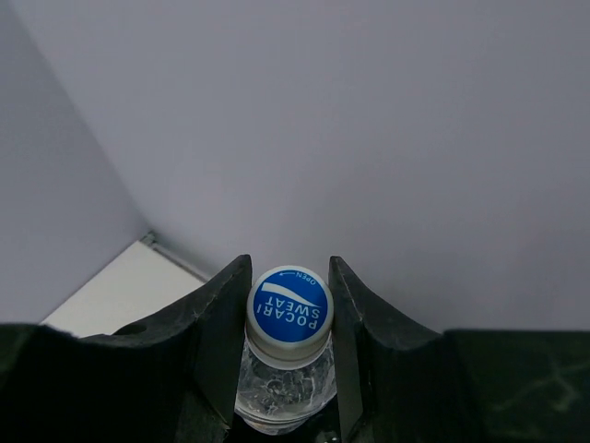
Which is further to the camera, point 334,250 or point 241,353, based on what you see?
point 334,250

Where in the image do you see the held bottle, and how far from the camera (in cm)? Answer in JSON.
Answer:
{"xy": [288, 318], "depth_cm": 11.7}

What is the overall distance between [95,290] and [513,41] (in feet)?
2.578

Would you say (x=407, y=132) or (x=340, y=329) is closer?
(x=340, y=329)

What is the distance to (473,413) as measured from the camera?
0.097 feet

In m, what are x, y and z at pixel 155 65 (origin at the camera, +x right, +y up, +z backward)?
(-0.165, 0.172, -0.401)

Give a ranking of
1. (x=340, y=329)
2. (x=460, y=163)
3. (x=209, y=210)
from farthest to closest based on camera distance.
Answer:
1. (x=209, y=210)
2. (x=460, y=163)
3. (x=340, y=329)

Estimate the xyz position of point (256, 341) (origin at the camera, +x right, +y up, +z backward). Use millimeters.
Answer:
(-15, -40, -117)

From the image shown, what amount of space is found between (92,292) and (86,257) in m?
0.072

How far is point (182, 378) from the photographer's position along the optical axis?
0.067m

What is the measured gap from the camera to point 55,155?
597mm

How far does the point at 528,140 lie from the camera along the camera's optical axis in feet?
0.759

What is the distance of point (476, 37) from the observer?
210 millimetres

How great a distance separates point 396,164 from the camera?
0.304 meters

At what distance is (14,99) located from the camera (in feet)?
1.714

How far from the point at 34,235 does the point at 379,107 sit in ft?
2.074

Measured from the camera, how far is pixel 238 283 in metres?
0.118

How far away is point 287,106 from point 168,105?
190 millimetres
